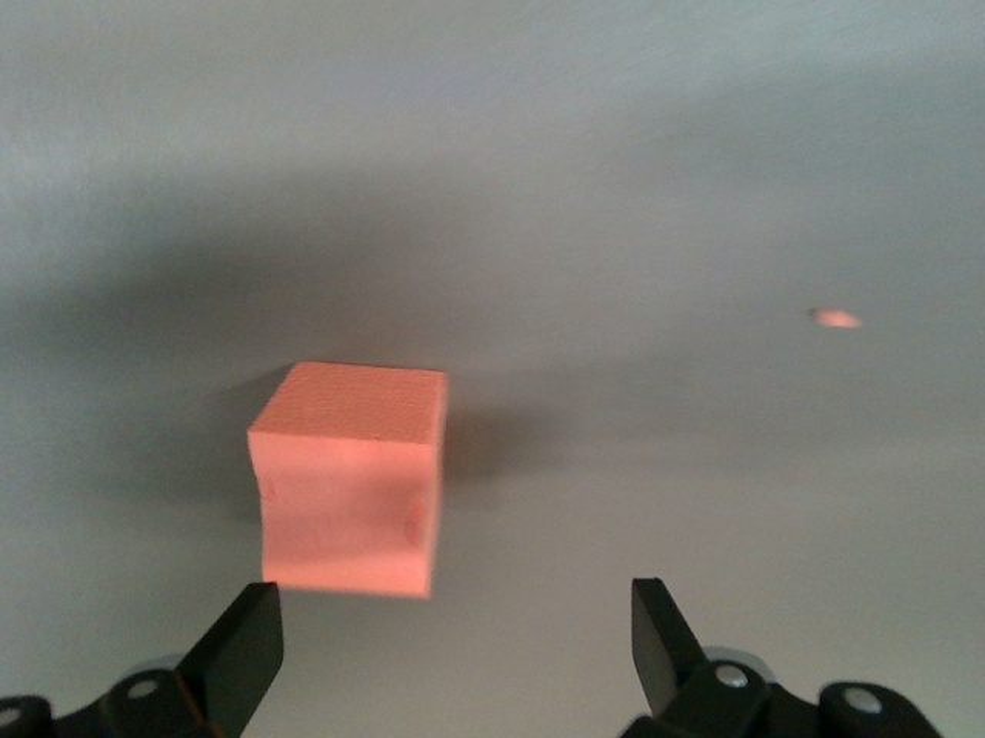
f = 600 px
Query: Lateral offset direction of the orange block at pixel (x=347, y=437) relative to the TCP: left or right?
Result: Left
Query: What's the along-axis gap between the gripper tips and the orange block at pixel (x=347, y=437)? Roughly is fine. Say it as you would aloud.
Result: One inch
